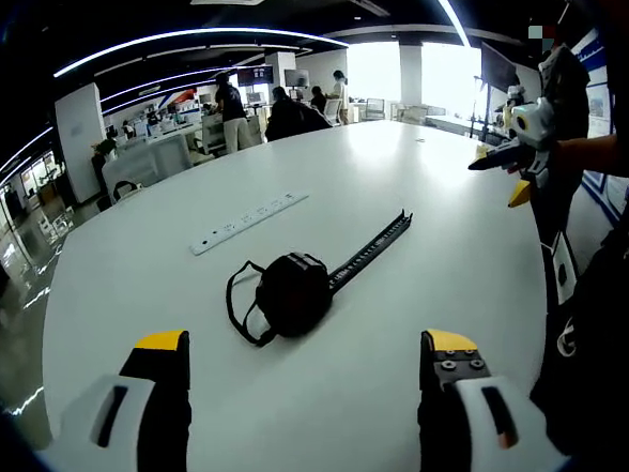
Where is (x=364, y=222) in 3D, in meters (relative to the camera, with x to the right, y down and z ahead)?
(0.099, -0.027, 0.439)

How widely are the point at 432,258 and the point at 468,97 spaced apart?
5.46m

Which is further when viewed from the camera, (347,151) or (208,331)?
(347,151)

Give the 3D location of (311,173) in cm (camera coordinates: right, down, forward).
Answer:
(-0.8, -18.9, 66.8)

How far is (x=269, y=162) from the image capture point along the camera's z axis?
796mm

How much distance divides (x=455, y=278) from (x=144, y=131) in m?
5.35

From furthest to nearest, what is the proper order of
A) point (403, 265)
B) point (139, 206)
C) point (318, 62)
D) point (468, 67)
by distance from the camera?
1. point (318, 62)
2. point (468, 67)
3. point (139, 206)
4. point (403, 265)

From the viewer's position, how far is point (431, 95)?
402.4cm

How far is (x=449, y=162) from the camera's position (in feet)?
2.55

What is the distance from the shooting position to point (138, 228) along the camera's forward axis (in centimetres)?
46.8

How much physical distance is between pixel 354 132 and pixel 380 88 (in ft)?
16.16

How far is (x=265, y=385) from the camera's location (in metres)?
0.20

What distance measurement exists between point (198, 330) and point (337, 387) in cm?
18.9

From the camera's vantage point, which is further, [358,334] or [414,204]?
[414,204]

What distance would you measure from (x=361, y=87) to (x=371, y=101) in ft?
2.69

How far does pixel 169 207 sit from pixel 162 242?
0.621ft

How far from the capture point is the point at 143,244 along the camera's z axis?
41.0 centimetres

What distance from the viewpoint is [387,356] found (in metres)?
0.22

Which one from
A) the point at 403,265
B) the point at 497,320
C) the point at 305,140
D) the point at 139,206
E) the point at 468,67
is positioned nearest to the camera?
the point at 497,320

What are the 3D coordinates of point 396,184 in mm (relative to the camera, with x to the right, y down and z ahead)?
(227, -142, 585)

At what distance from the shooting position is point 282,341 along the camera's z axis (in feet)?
0.81

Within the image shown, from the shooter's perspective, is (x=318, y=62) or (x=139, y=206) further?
(x=318, y=62)

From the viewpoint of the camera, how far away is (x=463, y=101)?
3.56 metres
